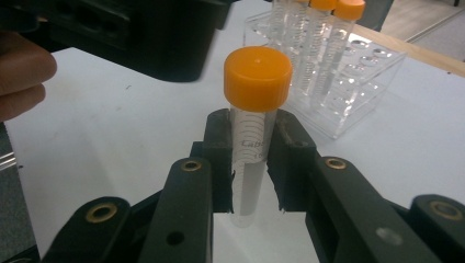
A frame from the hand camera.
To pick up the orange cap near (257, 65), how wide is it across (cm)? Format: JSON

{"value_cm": 2}

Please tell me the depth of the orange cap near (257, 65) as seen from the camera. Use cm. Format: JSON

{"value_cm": 6}

